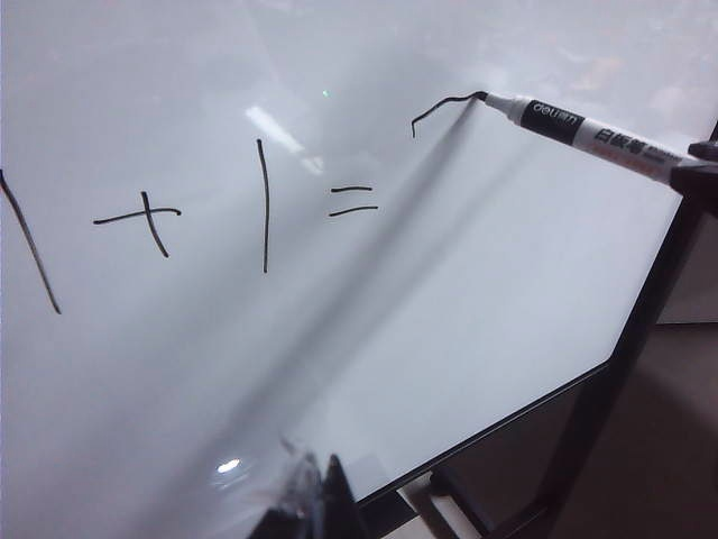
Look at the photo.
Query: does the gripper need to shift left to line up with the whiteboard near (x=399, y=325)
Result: No
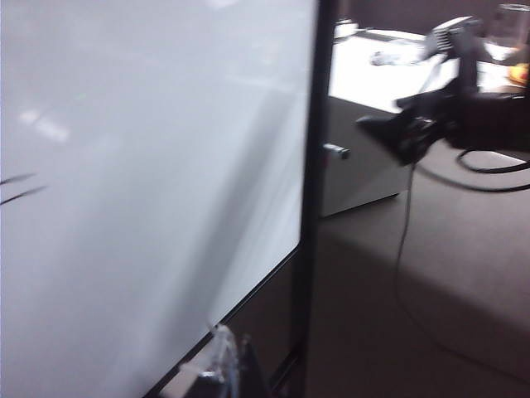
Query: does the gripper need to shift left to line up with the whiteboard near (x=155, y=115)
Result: Yes
